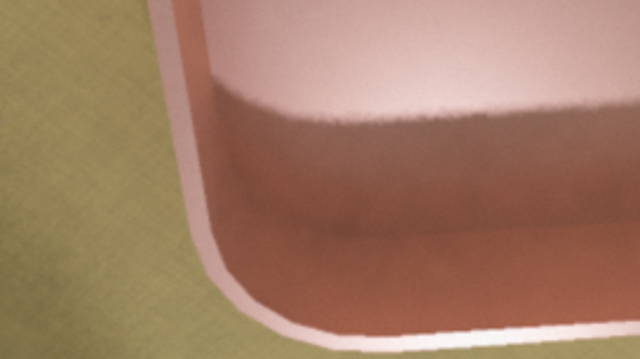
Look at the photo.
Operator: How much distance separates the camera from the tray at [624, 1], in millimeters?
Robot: 232 mm
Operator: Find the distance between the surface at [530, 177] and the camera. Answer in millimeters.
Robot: 261 mm
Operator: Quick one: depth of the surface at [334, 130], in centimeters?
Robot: 25.2 cm
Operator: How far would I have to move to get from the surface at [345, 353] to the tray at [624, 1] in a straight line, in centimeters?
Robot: 12.2 cm
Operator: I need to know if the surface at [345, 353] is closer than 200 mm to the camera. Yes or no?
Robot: no
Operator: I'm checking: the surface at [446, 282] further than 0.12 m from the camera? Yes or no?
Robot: yes
